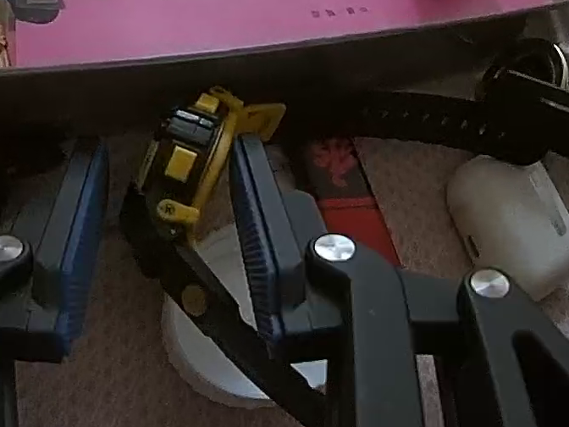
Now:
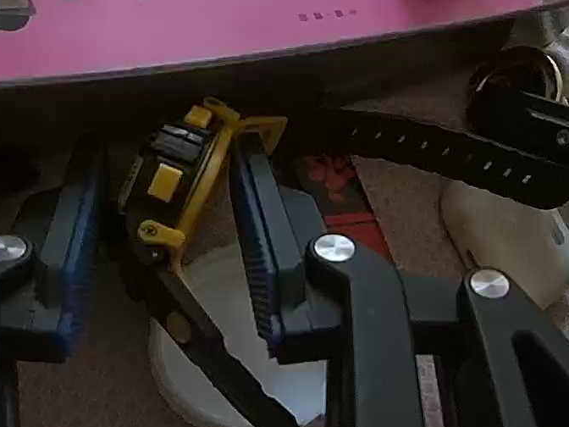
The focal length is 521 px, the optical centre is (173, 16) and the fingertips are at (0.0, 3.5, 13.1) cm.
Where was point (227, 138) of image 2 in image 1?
[232, 124]
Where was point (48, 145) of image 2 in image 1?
[75, 126]
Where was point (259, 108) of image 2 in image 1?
[265, 95]
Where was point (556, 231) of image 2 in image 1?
[559, 222]
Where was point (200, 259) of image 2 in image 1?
[213, 235]
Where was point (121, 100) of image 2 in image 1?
[143, 84]
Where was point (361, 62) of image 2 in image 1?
[369, 55]
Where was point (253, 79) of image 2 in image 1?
[265, 68]
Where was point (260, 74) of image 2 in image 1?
[271, 63]
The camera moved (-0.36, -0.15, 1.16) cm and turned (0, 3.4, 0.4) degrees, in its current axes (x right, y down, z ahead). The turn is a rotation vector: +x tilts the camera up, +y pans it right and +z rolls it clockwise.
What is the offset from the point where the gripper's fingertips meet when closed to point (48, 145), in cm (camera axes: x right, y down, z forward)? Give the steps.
In image 1: (75, 126)
Lens distortion: too large to triangulate
Depth by eye ≈ 12.1 cm
Right of the camera = (x − centre x) × depth / focal length = (48 − 173) × 12.1 / 521 = -2.9 cm
Down from the camera = (y − centre y) × depth / focal length = (145 − 16) × 12.1 / 521 = 3.0 cm
Offset = (right, down, depth) − fingertips = (-2.9, 3.0, 12.1) − (0.0, 3.5, 13.1) = (-2.9, -0.5, -1.0) cm
Between the fingers? maybe
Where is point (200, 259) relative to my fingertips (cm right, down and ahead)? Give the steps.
In image 1: (213, 235)
Lens distortion: too large to triangulate
Depth by eye ≈ 11.5 cm
Right of the camera ≈ 0.6 cm
Down from the camera ≈ 5.8 cm
Offset = (right, down, depth) − fingertips = (0.6, 5.8, 11.5) − (0.0, 3.5, 13.1) = (0.6, 2.3, -1.6) cm
Between the fingers? no
